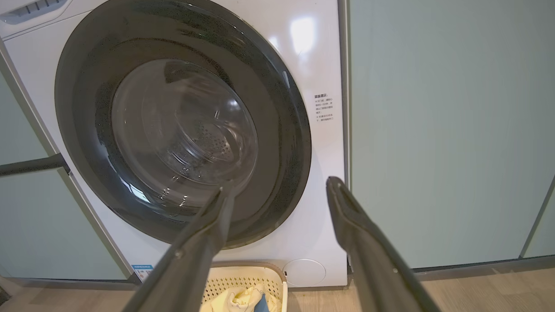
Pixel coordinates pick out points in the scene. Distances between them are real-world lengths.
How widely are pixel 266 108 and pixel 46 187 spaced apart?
1.862ft

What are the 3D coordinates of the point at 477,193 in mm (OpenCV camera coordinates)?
(399, 75, 421)

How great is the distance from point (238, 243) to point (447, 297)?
1.752ft

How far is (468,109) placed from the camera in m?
0.354

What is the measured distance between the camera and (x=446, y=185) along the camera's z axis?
0.417 metres

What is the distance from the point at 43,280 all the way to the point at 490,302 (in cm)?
144.7

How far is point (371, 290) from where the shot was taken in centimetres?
6.1

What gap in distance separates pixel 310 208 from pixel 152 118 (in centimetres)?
36.0

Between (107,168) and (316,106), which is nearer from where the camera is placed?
(316,106)

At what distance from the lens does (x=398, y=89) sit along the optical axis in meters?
0.348

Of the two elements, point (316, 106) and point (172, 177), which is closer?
point (316, 106)

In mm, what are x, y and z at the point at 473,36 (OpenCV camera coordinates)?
(291, -177, 309)

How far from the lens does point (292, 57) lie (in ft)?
1.116

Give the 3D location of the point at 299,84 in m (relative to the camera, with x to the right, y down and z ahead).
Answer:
(0.035, -0.115, 0.356)

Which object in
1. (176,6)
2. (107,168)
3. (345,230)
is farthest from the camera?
(107,168)

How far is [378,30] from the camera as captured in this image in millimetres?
315

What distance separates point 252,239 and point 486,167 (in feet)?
1.552

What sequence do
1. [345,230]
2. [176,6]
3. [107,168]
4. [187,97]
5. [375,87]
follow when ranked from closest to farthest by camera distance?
[345,230] < [176,6] < [375,87] < [187,97] < [107,168]

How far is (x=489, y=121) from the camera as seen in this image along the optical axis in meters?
0.359

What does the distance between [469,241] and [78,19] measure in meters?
0.868

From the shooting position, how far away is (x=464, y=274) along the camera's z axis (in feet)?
1.846

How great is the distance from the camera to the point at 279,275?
1.615 ft

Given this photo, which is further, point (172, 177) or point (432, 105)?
point (172, 177)
